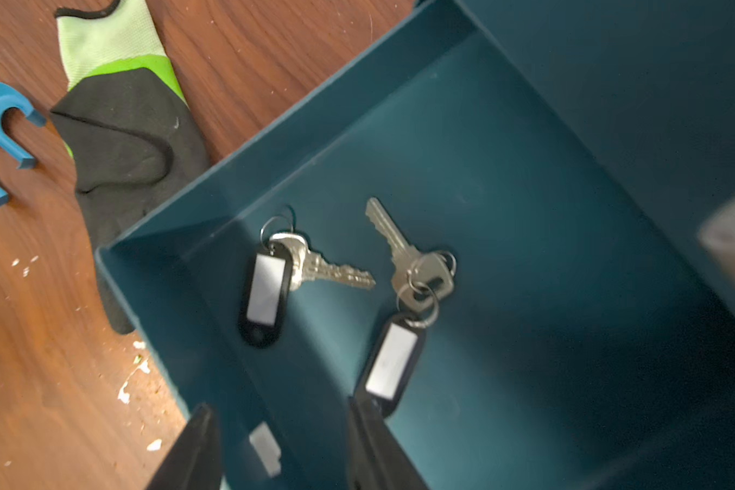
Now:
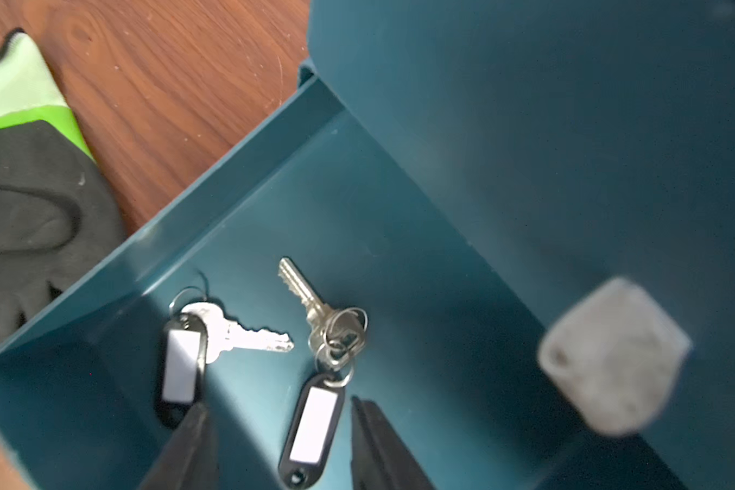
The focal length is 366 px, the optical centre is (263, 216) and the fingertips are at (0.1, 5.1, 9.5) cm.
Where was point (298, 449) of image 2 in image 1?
[374, 383]
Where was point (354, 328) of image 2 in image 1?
[441, 273]
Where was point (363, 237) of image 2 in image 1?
[460, 182]
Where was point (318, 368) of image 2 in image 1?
[399, 307]
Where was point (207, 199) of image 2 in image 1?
[299, 132]
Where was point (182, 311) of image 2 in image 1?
[270, 239]
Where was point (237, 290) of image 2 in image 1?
[323, 225]
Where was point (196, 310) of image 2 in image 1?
[283, 239]
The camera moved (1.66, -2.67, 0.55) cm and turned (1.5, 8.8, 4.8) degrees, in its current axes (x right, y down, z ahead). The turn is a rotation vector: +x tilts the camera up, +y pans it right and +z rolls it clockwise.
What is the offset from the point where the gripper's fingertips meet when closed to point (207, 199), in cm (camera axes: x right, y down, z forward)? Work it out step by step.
Match in image 1: (299, 132)
Lens distortion: small, but non-square pixels can throw off triangulation
Depth by eye: about 15.6 cm
Right of the camera = (x - centre x) * depth / focal length = (207 - 263) * 15.6 / 366 = -2.4 cm
Down from the camera = (y - centre y) * depth / focal length = (199 - 216) * 15.6 / 366 = -0.7 cm
From the fingertips = (right, down, depth) - fingertips = (-2.4, -0.7, 15.6) - (0.1, 5.1, 9.5) = (-2.5, -5.8, 6.1) cm
Between the fingers? no
